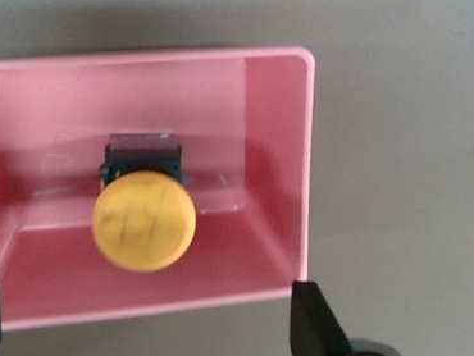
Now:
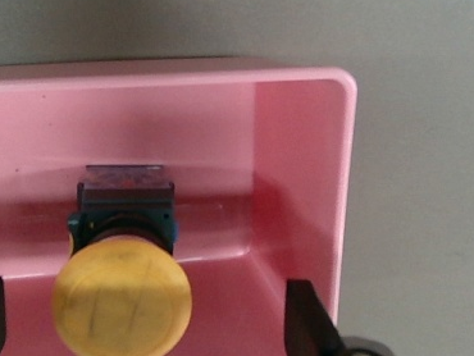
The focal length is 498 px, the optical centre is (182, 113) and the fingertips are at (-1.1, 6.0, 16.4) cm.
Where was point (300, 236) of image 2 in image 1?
[280, 187]
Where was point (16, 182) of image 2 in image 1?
[55, 148]
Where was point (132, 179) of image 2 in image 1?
[148, 143]
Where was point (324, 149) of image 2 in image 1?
[293, 111]
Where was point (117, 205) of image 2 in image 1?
[137, 159]
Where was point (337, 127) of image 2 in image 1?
[301, 94]
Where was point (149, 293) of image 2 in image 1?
[164, 210]
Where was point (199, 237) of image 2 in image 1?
[202, 194]
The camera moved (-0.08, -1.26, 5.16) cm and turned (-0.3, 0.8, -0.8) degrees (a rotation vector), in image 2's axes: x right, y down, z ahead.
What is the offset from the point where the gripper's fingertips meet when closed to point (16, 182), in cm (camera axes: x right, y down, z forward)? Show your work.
In image 1: (55, 148)
Lens distortion: small
Without the rotation = (55, 148) rotated by (0.3, -0.8, 0.8) degrees = (47, 144)
Disparity in y = 144 - 182 = -38 px
Pixels from centre = 144 - 113 = 31 px
Depth = (focal length * move down - pixels from centre * move ahead) / disparity = (498 * (-1.26) - 31 * 5.16) / (-38) = (-627.48 - 159.96) / (-38) = -787.44 / (-38) = 20.7 cm
Right of the camera = (x - centre x) * depth / focal length = (16 - 182) * 20.7 / 498 = -6.9 cm
Down from the camera = (y - centre y) * depth / focal length = (182 - 113) * 20.7 / 498 = 2.9 cm
From the fingertips = (right, down, depth) - fingertips = (-6.9, 2.9, 20.7) - (-1.1, 6.0, 16.4) = (-5.8, -3.1, 4.3) cm
If I closed now, would that point be between the fingertips? no
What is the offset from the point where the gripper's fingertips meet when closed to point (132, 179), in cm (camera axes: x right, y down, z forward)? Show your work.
In image 1: (148, 143)
Lens distortion: small
Without the rotation = (148, 143) rotated by (0.3, -0.8, 0.8) degrees = (141, 140)
Disparity in y = 140 - 179 = -39 px
Pixels from centre = 140 - 113 = 27 px
Depth = (focal length * move down - pixels from centre * move ahead) / disparity = (498 * (-1.26) - 27 * 5.16) / (-39) = (-627.48 - 139.32) / (-39) = -766.8 / (-39) = 19.7 cm
Right of the camera = (x - centre x) * depth / focal length = (132 - 182) * 19.7 / 498 = -2.0 cm
Down from the camera = (y - centre y) * depth / focal length = (179 - 113) * 19.7 / 498 = 2.6 cm
From the fingertips = (right, down, depth) - fingertips = (-2.0, 2.6, 19.7) - (-1.1, 6.0, 16.4) = (-0.9, -3.4, 3.3) cm
If I closed now, would that point be between the fingertips? no
